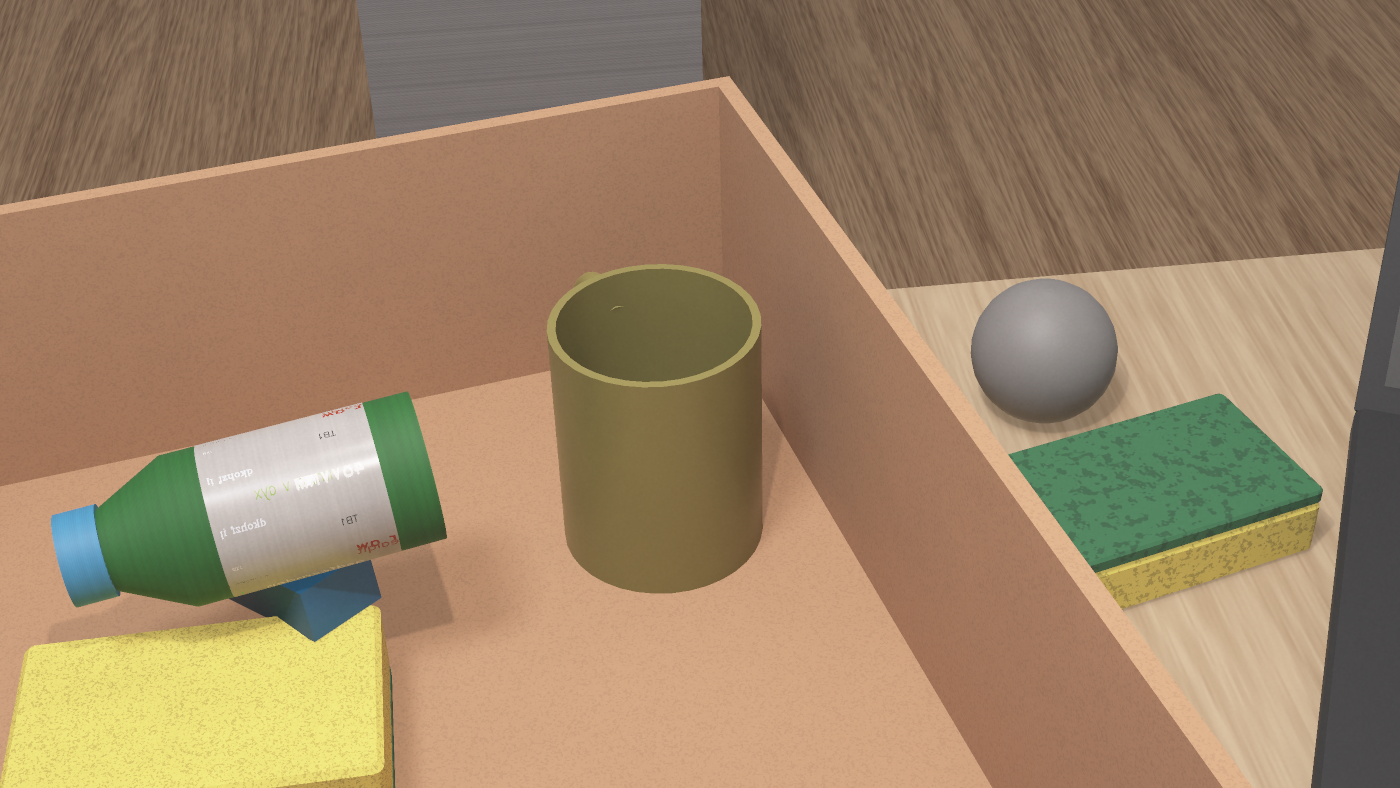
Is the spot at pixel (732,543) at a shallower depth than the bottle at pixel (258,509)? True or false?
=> False
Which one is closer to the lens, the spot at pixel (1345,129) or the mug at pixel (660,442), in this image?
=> mug at pixel (660,442)
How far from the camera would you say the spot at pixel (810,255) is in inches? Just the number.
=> 26.2
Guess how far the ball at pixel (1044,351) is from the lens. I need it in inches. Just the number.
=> 28.2
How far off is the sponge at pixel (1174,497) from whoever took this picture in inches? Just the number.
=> 26.4
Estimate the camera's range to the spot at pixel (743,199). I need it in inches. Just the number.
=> 28.8
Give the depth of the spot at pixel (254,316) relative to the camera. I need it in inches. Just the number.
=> 28.6
